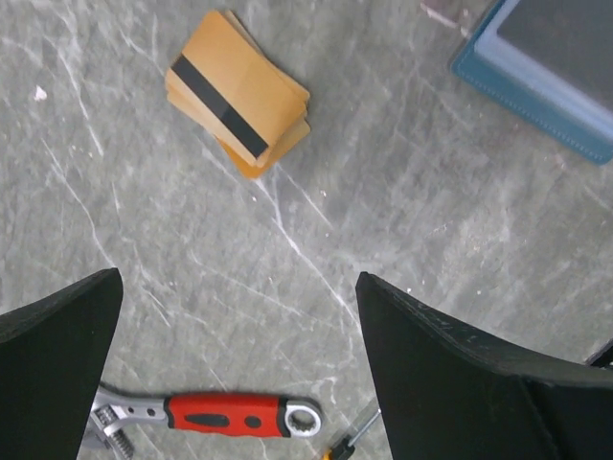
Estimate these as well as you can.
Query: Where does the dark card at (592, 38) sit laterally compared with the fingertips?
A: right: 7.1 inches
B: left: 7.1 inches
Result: A: right: 7.1 inches
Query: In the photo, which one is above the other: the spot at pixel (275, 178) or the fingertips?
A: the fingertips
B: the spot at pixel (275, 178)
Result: B: the spot at pixel (275, 178)
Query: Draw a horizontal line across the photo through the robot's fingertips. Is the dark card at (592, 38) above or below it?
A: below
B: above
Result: B: above
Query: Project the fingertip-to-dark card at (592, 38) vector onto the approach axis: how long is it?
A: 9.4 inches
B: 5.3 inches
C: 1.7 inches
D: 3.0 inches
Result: B: 5.3 inches
